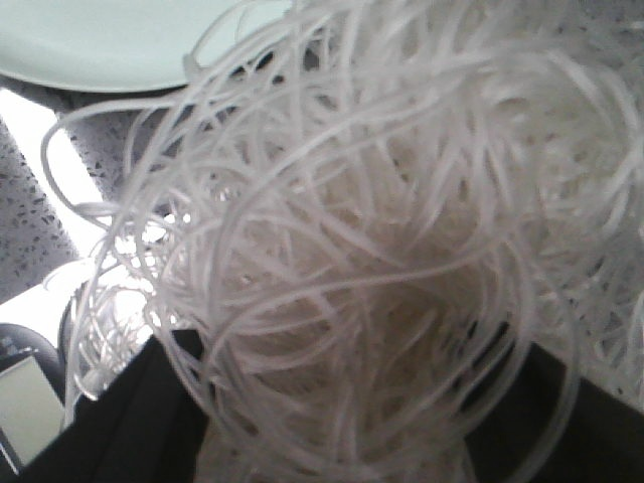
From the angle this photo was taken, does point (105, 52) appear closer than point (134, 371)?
No

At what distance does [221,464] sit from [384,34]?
0.102 metres

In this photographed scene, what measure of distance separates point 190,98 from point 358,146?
71mm

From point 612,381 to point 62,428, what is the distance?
187 millimetres

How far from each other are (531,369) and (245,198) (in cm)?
7.9

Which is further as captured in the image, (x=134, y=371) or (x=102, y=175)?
(x=102, y=175)

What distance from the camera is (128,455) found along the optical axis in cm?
8.4

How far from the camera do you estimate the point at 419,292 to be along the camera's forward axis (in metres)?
0.101

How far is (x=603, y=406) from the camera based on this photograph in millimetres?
73

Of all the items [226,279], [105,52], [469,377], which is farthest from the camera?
[105,52]

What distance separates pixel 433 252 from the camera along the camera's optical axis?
11.2cm

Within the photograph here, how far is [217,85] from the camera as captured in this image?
15.4 cm

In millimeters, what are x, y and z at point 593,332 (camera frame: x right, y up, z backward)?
(103, -38, -187)

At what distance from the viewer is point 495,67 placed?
10.2cm

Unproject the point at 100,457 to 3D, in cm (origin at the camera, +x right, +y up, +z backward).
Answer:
(-3.6, -3.8, -8.3)

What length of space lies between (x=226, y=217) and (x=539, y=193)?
0.075 metres

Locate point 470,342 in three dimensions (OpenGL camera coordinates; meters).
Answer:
(0.027, -0.020, -0.089)

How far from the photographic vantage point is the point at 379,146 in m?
0.126

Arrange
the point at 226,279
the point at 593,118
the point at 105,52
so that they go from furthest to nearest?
the point at 105,52 → the point at 226,279 → the point at 593,118

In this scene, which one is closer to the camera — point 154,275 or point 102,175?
point 154,275

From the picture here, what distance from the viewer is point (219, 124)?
4.85 inches

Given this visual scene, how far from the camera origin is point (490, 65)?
0.101m

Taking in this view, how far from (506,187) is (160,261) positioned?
89 millimetres
